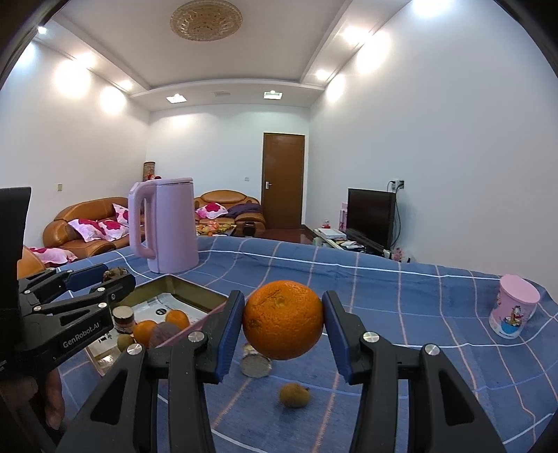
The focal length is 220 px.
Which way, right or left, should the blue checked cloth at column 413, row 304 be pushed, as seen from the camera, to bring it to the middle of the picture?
left
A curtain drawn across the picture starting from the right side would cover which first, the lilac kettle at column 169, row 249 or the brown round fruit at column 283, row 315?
the brown round fruit
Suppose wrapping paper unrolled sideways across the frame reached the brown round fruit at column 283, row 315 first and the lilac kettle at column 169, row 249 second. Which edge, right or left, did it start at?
right
